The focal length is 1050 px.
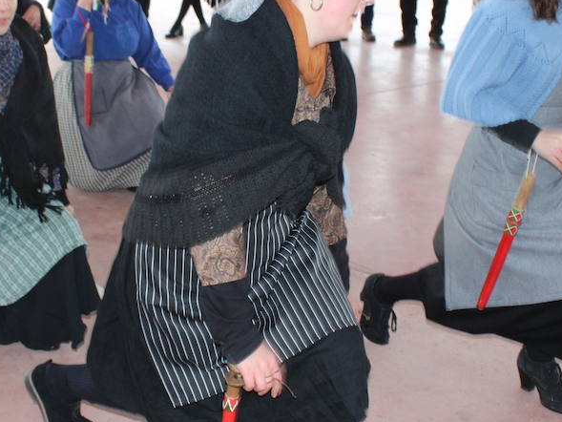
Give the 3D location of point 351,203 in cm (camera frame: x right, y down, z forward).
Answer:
(35, -4, 527)

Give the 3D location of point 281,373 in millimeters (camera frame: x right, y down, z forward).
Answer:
(-1, 338, 2205)

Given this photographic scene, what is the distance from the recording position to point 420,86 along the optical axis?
783 cm

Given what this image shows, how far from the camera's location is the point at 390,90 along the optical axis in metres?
7.69

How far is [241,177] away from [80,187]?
3.36 m

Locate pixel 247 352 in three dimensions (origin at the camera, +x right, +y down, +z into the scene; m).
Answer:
(-0.07, 0.29, 2.15)

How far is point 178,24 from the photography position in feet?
31.4

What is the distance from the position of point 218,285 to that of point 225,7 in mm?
573

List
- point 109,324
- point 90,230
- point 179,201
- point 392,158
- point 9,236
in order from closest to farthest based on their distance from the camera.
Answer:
1. point 179,201
2. point 109,324
3. point 9,236
4. point 90,230
5. point 392,158

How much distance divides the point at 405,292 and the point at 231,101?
1594mm

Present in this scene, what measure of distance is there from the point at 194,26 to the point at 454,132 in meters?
4.42

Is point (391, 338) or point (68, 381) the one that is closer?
point (68, 381)

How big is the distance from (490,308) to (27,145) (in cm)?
162

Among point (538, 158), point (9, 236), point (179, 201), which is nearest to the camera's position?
point (179, 201)

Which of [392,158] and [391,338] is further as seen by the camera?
[392,158]

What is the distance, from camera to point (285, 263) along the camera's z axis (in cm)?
230

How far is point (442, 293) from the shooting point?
333 centimetres

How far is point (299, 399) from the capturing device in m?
2.38

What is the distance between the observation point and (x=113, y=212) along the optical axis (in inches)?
199

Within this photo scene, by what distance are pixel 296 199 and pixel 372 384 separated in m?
1.35

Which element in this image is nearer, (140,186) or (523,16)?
(140,186)

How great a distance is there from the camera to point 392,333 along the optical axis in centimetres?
383

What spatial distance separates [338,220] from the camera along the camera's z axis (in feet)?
8.67
